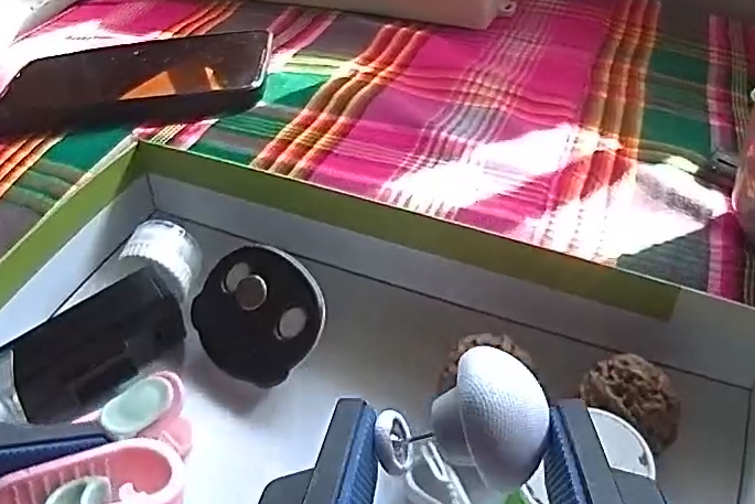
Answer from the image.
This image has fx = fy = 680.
If one sentence says the grey dome-shaped trinket is not left of centre and another says the grey dome-shaped trinket is not right of centre, which sentence is wrong, the first or the second?
Options: the second | the first

the second

With a dark bar growing down from the image's top, would the clip stay uncovered longer than the grey dome-shaped trinket?
Options: yes | no

yes

Wiping the photo from its right edge toward its left edge, which gets reached sooner, the clip or the grey dome-shaped trinket?
Options: the clip | the grey dome-shaped trinket

the grey dome-shaped trinket

If this photo were flipped upside down, would the grey dome-shaped trinket appear below the clip?
Options: yes | no

yes

After spinning the image a half circle, would the clip lie right or left of centre?
Options: right | left

right

